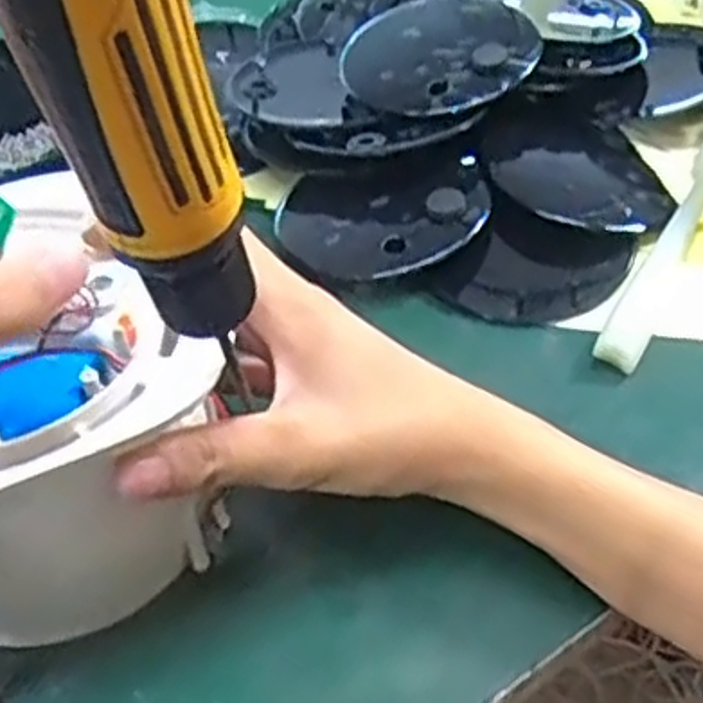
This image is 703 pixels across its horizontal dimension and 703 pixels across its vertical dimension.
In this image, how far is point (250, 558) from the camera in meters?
0.38

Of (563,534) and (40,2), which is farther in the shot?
(563,534)

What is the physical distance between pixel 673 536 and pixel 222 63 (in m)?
0.41

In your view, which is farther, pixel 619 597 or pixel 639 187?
pixel 639 187

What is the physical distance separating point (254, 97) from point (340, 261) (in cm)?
11.8

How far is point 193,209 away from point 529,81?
13.51 inches

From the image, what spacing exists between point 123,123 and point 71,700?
0.702 feet

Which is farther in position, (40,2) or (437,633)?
(437,633)

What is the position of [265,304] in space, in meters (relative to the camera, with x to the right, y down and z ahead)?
(-0.028, -0.015, 0.343)

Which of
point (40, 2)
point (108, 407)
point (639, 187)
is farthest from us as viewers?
point (639, 187)

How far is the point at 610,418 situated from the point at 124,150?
264 millimetres

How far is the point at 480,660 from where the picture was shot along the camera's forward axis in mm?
336

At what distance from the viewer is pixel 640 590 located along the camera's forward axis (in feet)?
1.08

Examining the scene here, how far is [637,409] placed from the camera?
0.41 meters

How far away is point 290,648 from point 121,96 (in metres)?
0.21

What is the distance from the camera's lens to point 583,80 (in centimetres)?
52.8

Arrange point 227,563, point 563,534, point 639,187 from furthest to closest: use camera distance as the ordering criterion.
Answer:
point 639,187 → point 227,563 → point 563,534

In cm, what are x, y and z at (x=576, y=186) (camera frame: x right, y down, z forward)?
(10.9, -8.0, 49.4)

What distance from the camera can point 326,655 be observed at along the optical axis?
0.35 meters

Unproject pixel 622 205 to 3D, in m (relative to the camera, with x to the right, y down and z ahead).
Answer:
(0.128, -0.069, 0.480)

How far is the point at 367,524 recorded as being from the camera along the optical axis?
1.225 feet

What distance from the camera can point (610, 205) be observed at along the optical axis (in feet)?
1.59

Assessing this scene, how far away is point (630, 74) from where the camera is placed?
0.54 meters
